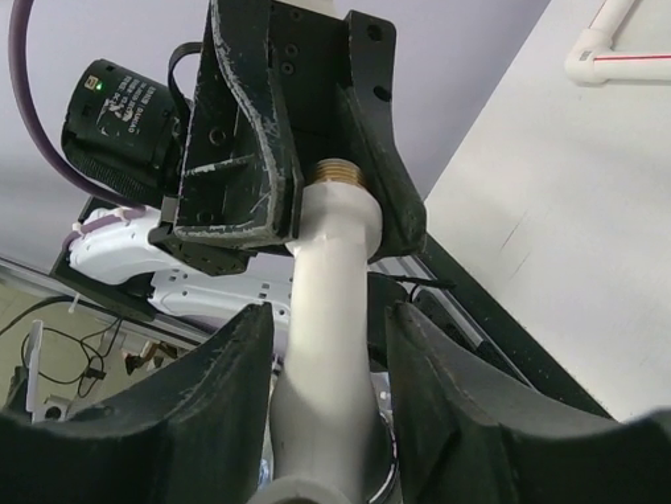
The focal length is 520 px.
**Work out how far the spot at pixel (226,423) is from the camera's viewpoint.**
8.1 centimetres.

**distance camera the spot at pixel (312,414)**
9.9 centimetres.

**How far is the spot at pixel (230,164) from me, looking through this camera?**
18.1 centimetres.

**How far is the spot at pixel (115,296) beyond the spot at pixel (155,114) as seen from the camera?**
24.0 centimetres.

